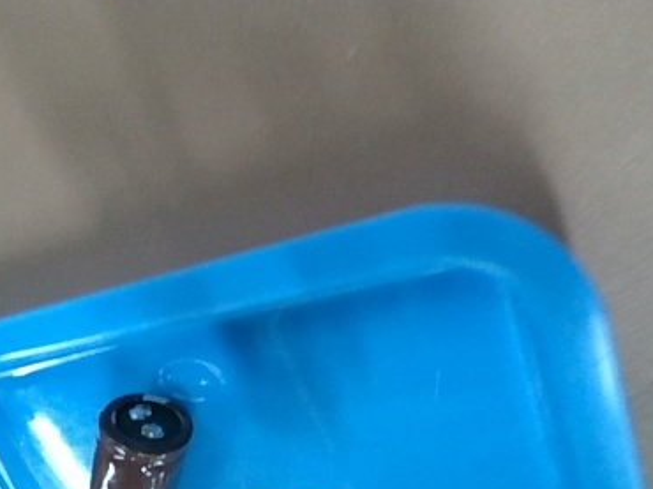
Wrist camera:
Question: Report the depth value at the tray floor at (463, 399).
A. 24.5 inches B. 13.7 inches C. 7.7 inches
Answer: C. 7.7 inches

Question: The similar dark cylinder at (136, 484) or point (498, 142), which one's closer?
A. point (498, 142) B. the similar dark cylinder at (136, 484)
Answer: A. point (498, 142)

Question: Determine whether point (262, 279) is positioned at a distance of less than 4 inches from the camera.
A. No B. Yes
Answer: A. No

